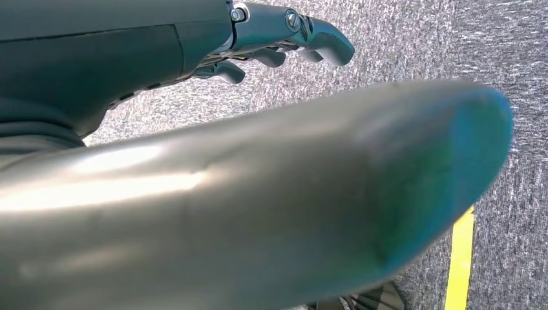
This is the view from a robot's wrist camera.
Operator: Camera-to-pixel (x=500, y=268) range?
[1] 86.7 cm
[2] 40.6 cm
Robot: [2]
